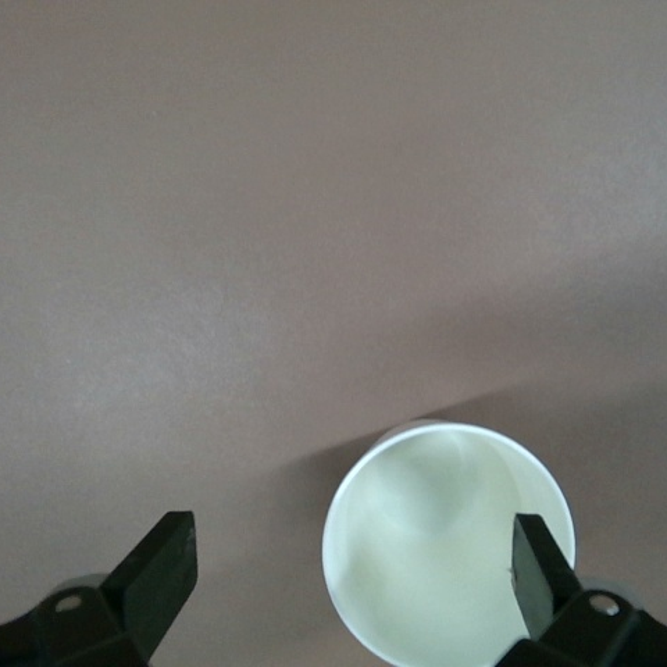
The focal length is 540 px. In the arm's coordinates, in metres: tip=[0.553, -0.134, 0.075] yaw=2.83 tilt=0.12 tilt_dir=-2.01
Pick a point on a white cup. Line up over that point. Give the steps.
White cup: at (418, 524)
Where the gripper would land: (360, 497)
Offset right in the image ≈ 0.025 m
Offset up in the image ≈ -0.019 m
Image right, in the arm's axes = (cos(yaw), sin(yaw)) = (cos(2.83), sin(2.83)) = (-0.952, 0.307)
Image up, in the arm's axes = (-sin(yaw), cos(yaw)) = (-0.307, -0.952)
Move = offset right · image right + offset up · image up = 0.025 · (-0.952, 0.307) + (-0.019) · (-0.307, -0.952) = (-0.018, 0.026) m
Goal = tip + move = (0.553, -0.134) + (-0.018, 0.026) = (0.535, -0.108) m
Length of the move = √((-0.018)² + 0.026²) = 0.032 m
Lined up to begin with (within 0.02 m)? 0.032 ≥ 0.02, so no
